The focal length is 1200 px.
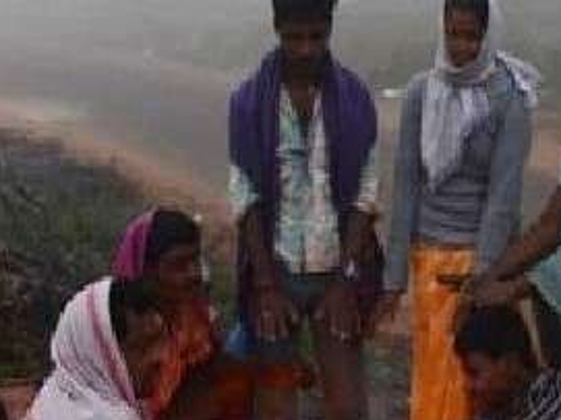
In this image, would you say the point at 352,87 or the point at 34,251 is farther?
the point at 34,251

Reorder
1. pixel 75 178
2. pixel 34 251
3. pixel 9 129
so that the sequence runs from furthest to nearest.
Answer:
pixel 9 129, pixel 75 178, pixel 34 251

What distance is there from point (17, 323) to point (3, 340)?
0.49 feet

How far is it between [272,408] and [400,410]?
1.71 metres

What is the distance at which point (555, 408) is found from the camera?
3388mm

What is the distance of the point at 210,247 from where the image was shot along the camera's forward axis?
9.81 m

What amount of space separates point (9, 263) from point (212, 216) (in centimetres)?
566

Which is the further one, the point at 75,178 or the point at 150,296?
the point at 75,178

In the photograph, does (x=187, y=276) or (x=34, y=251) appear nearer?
(x=187, y=276)

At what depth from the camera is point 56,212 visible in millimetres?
9596

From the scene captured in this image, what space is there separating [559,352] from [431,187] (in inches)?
31.3

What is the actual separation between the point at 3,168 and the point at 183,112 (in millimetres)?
8134

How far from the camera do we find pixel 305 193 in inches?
169

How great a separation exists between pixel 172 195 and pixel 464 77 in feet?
28.6

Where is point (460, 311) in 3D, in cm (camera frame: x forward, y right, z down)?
(420, 63, 36)

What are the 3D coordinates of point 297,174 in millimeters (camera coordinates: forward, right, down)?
(4280, 59, -124)

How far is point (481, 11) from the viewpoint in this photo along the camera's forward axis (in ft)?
13.4

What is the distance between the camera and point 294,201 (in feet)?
14.1

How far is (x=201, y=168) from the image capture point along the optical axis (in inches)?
575

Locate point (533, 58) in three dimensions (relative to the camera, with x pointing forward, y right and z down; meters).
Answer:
(21.18, 4.46, -2.67)

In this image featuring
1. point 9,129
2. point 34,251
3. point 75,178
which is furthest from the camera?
point 9,129

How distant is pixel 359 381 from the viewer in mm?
4643

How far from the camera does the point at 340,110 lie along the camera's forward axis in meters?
4.21
